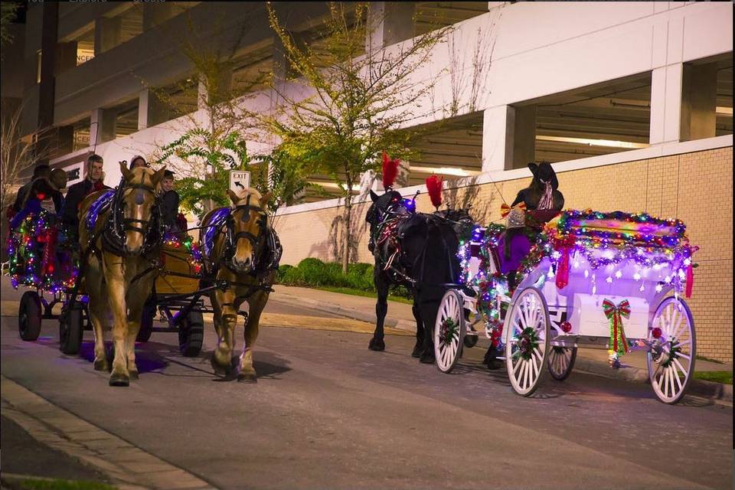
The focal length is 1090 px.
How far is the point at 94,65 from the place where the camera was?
28766mm

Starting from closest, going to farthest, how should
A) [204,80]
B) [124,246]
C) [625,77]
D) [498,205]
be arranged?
1. [124,246]
2. [625,77]
3. [498,205]
4. [204,80]

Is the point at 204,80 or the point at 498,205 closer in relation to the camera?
the point at 498,205

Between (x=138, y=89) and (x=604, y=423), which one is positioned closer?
(x=604, y=423)

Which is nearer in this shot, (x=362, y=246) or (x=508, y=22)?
(x=508, y=22)

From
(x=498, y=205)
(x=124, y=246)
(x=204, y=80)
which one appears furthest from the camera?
(x=204, y=80)

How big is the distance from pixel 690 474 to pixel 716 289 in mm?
11053

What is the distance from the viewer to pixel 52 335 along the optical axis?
1352cm

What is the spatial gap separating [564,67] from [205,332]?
11666 millimetres

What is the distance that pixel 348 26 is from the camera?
34656 mm

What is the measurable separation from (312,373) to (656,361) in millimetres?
3883

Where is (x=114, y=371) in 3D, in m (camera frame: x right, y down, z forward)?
(-2.38, 1.19, 10.25)

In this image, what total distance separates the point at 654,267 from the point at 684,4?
33.4 feet

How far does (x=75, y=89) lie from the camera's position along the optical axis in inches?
650

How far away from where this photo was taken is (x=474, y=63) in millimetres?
27297

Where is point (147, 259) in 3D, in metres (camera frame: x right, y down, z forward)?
(-2.15, 0.15, 10.67)

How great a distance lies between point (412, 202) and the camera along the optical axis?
1611 cm

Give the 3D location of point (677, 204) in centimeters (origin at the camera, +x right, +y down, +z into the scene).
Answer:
(564, -73, 1986)

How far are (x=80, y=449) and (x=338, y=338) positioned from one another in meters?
10.1

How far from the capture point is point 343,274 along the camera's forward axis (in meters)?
30.3

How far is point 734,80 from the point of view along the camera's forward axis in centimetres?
1961

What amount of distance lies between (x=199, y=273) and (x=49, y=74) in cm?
673

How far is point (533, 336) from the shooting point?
37.8ft
